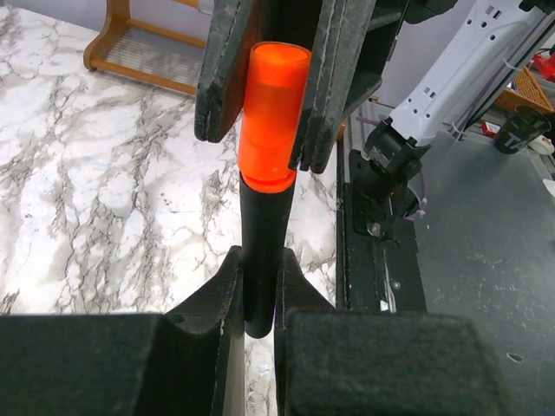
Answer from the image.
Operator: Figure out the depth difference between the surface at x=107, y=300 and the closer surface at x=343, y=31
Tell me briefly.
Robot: About 32.5 centimetres further away.
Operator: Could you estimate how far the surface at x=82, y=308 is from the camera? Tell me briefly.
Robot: It's about 38.2 centimetres away.
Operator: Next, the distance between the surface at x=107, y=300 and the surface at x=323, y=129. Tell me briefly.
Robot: Approximately 40.4 centimetres.
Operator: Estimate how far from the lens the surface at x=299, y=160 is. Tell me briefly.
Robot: That's 7.8 centimetres.
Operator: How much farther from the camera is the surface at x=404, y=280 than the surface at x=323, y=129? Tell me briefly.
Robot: 45.0 centimetres behind.
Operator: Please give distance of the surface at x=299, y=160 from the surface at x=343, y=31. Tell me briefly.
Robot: My estimate is 2.8 centimetres.
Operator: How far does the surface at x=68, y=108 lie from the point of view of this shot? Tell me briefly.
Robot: It's roughly 55.4 centimetres from the lens.
